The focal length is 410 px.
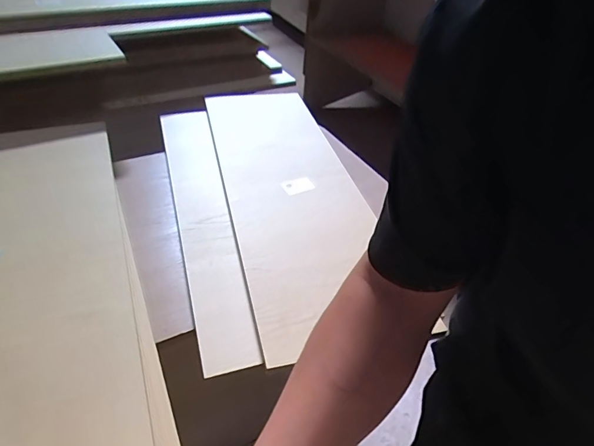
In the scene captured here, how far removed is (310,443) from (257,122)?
0.797 m

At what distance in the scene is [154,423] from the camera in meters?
0.463

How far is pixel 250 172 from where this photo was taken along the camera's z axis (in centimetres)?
83.5

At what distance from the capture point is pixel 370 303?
1.158ft

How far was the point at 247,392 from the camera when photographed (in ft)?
2.348

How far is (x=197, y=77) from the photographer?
1100mm

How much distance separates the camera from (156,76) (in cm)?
104.8

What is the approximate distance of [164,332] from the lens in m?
0.585

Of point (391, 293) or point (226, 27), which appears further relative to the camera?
point (226, 27)

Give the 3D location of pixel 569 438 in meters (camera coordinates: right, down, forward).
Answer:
(0.343, 0.271, 0.517)

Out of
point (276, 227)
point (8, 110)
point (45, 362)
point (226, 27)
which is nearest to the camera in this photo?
point (45, 362)

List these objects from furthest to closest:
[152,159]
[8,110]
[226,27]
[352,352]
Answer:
[226,27] → [8,110] → [152,159] → [352,352]

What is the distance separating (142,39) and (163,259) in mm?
631

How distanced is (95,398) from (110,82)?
803 mm

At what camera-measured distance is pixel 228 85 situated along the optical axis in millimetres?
1119

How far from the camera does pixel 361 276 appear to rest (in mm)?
369

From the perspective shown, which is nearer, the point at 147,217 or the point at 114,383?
the point at 114,383

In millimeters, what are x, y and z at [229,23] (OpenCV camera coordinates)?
(-182, -541, 1113)

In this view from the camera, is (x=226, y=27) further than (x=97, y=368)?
Yes

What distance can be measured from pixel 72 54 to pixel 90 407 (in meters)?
0.914

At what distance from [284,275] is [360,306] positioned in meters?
0.310

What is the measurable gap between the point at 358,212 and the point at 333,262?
0.449 feet

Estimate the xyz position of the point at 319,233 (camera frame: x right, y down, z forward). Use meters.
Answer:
(0.039, 0.019, 0.732)
